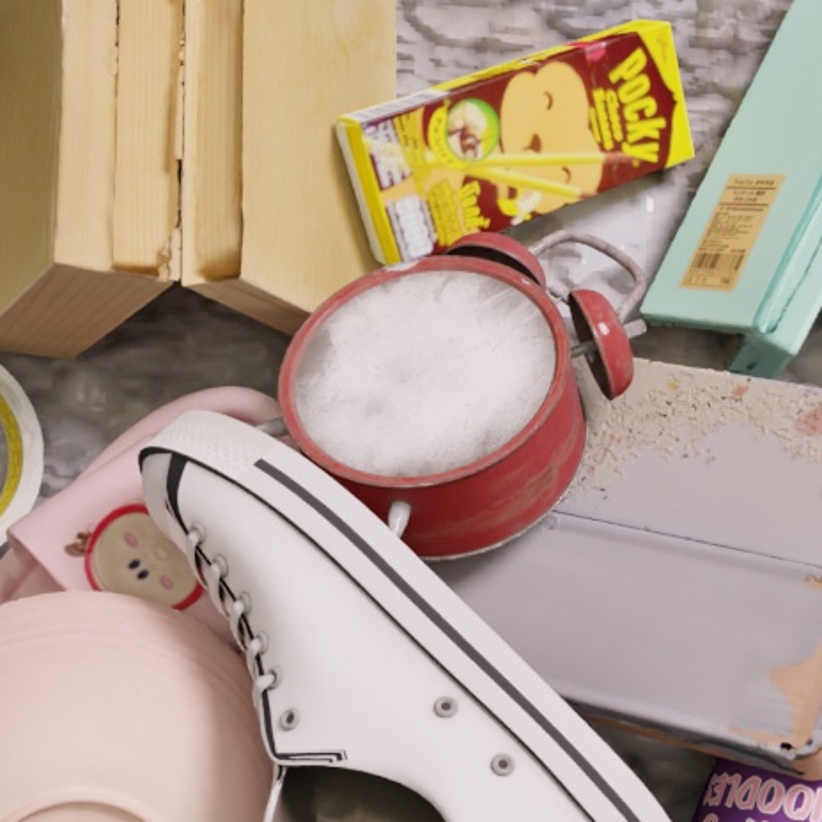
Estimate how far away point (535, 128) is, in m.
0.662
